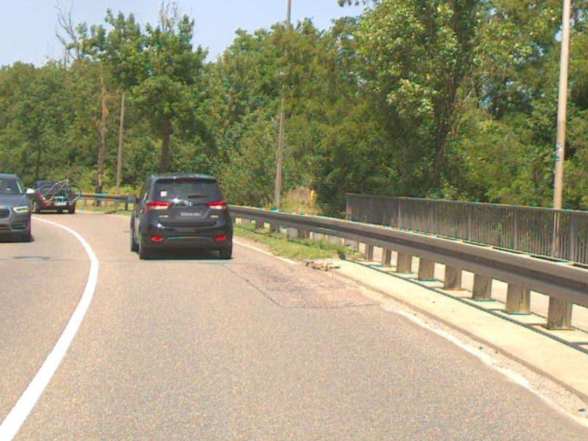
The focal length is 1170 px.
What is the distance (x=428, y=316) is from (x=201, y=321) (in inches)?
97.9

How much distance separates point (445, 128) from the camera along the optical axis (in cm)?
2857

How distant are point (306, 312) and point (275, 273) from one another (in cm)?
595

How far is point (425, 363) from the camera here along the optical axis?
9713 millimetres

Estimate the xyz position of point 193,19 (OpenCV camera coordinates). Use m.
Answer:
(-4.01, -7.71, 46.76)

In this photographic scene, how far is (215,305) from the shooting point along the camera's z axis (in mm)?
13844

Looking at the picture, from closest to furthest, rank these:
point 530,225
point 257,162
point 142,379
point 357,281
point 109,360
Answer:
point 142,379
point 109,360
point 357,281
point 530,225
point 257,162

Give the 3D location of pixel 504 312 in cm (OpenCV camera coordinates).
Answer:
(223, 93, 1245)

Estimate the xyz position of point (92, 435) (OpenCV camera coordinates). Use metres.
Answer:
(-1.18, 1.19, 6.89)

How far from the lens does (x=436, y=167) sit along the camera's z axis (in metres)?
28.7

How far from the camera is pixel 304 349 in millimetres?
10334

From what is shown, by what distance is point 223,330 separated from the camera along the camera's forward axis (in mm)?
11593

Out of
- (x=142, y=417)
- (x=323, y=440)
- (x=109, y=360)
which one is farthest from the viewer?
(x=109, y=360)

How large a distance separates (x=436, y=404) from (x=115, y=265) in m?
12.8

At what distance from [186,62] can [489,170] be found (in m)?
17.6

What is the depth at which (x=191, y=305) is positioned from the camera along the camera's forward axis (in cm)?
1381

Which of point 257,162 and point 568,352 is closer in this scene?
point 568,352

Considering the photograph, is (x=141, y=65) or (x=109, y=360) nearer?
(x=109, y=360)

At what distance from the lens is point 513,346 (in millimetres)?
10174

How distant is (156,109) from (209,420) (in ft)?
136

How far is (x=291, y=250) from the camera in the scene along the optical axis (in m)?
23.1

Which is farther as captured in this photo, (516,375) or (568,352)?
(568,352)

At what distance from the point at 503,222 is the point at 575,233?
10.8 ft
